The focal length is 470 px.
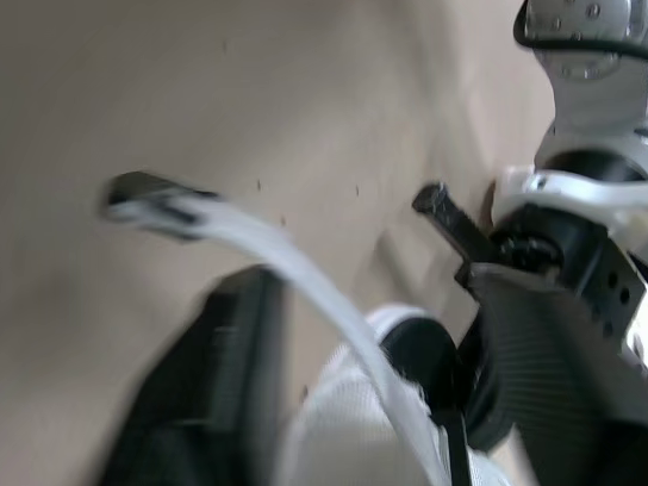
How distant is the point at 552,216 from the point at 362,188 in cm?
7.5

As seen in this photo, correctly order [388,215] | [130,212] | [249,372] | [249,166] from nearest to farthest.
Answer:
[249,372]
[130,212]
[249,166]
[388,215]

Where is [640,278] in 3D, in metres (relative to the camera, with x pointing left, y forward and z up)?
(-0.118, 0.170, -0.013)

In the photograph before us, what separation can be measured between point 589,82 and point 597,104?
1.0cm

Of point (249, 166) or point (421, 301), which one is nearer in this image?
point (249, 166)

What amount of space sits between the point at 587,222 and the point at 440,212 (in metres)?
0.054

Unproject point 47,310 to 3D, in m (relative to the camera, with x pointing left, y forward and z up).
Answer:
(0.059, 0.102, -0.014)

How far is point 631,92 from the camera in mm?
186

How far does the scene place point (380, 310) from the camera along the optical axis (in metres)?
0.195

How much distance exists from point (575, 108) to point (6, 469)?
237mm

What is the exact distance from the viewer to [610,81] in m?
0.190

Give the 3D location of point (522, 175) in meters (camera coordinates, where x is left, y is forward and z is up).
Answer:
(-0.077, 0.180, 0.026)

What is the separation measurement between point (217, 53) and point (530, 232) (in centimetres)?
13.0

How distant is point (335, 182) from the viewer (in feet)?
0.612

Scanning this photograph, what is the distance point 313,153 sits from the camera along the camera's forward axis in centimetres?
17.8

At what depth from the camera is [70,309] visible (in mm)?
105

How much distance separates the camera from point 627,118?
192 mm

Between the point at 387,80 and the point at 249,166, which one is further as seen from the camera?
the point at 387,80

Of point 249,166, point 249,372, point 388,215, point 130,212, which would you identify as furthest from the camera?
point 388,215

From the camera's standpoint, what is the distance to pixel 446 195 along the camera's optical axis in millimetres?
181

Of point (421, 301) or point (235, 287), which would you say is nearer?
point (235, 287)

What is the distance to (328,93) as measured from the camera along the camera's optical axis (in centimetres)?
18.5

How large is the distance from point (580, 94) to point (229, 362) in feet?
0.673
